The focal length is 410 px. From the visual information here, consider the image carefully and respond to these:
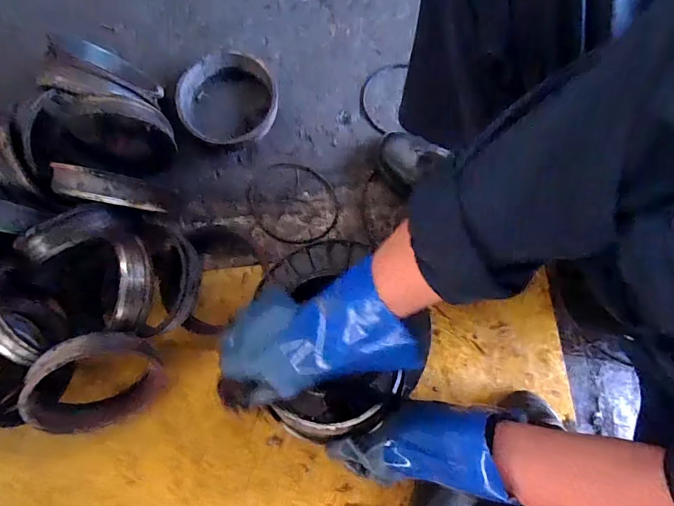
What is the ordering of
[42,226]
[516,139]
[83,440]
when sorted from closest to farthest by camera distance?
[516,139] < [42,226] < [83,440]

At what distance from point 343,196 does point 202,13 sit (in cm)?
44.8

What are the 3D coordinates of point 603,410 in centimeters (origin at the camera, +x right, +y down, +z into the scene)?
(40.6, 23.9, 62.3)

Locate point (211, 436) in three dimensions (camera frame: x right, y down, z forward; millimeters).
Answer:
(-191, 280, 626)

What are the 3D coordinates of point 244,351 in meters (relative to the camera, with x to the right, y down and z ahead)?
(-0.095, 0.100, 0.417)

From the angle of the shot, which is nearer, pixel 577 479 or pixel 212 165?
pixel 577 479

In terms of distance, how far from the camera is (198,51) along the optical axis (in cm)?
76.1

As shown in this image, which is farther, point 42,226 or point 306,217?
point 306,217

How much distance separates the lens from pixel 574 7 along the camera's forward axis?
1.112 ft

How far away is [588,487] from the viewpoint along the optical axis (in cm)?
29.6

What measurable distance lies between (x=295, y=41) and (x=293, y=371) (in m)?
0.653

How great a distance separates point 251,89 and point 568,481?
723 millimetres

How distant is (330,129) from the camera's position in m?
0.741

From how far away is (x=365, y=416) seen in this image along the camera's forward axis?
0.438m

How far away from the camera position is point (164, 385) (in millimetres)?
642

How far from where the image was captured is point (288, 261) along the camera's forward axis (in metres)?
0.591

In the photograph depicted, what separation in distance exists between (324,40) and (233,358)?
633mm

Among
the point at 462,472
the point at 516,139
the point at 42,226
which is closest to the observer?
the point at 516,139

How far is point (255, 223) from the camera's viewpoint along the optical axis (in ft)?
2.346

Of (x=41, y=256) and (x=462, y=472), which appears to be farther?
(x=41, y=256)

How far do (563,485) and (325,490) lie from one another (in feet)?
1.290

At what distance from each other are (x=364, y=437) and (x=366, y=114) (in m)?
0.553

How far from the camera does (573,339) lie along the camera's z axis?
652mm
